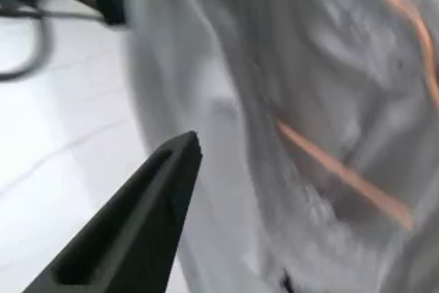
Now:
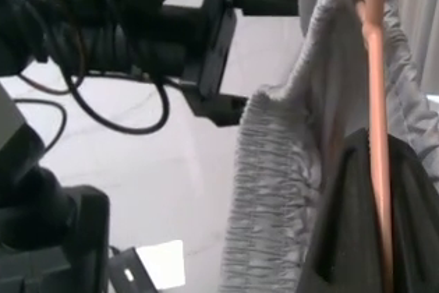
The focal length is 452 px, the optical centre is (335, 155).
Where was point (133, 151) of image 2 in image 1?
[22, 226]
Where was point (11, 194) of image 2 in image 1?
out of view
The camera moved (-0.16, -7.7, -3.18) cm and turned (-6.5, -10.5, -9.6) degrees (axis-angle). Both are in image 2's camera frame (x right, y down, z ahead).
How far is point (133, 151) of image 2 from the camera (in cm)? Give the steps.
Same point in image 1: (22, 226)
Lens distortion: too large to triangulate
Estimated depth ≈ 165.7 cm
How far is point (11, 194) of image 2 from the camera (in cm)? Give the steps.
Same point in image 1: out of view, so can't triangulate
Estimated depth ≈ 47.8 cm
